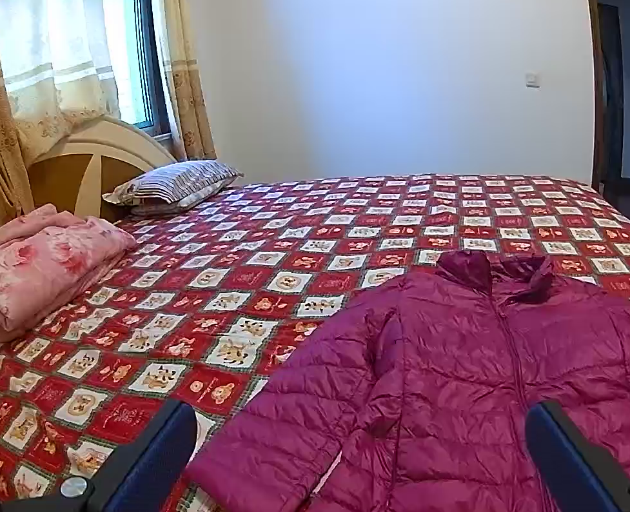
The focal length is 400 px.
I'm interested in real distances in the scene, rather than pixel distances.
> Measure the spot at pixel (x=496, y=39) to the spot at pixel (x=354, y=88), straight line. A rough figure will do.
934 millimetres
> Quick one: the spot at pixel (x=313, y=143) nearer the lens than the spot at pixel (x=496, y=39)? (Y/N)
N
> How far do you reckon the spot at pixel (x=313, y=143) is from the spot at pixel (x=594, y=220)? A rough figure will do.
1892 millimetres
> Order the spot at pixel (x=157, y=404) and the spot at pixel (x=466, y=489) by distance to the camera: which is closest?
the spot at pixel (x=466, y=489)
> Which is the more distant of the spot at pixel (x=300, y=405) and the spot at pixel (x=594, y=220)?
the spot at pixel (x=594, y=220)
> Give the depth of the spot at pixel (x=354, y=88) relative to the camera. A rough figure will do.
2305 millimetres
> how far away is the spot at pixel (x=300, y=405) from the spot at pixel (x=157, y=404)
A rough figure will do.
203 millimetres
